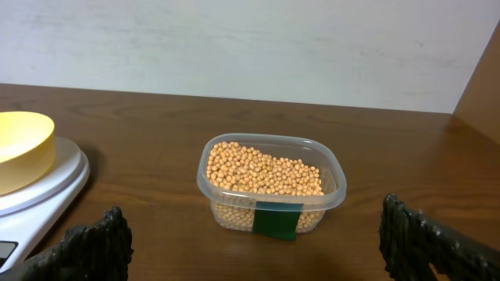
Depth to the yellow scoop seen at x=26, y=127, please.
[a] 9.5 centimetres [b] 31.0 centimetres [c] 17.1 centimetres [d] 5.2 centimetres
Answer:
b
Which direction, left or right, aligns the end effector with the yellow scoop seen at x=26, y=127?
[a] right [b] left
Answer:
b
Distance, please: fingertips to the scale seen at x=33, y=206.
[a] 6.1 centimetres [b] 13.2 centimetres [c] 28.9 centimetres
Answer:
c
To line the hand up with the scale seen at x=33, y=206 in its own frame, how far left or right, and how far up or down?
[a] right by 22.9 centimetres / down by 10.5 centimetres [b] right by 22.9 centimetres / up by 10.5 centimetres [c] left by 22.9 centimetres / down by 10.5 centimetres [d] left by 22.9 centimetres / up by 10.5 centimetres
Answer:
c
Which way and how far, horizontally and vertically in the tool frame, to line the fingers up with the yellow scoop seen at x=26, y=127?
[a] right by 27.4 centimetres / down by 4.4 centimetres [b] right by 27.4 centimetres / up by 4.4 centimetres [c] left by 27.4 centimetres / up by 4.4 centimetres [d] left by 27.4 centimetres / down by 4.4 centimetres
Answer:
d
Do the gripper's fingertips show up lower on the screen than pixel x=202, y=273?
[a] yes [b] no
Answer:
b
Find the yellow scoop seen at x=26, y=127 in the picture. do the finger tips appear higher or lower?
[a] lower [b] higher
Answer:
a
